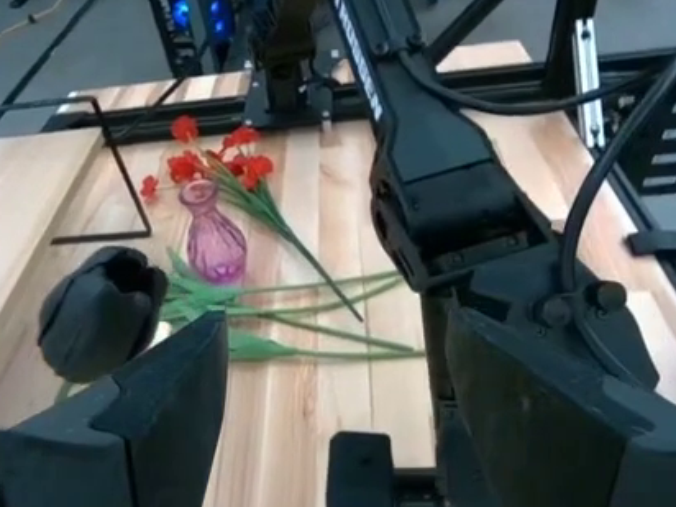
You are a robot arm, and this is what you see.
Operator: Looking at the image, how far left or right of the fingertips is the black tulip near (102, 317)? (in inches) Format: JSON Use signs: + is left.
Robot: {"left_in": 2.5}
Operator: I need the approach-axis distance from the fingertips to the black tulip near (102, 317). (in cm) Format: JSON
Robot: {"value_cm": 3.3}
